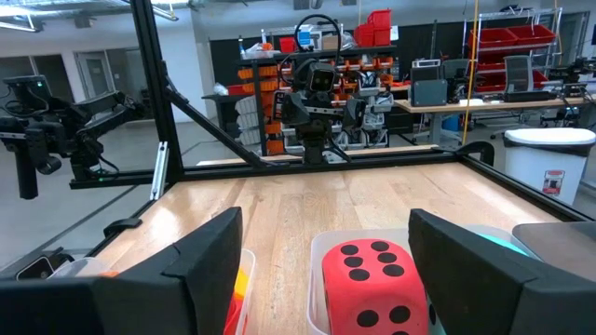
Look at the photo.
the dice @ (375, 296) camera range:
0.227m.
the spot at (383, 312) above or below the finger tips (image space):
Below.
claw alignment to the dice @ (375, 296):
Right by 0.047m, down by 0.115m.
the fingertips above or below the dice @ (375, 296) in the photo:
Above.
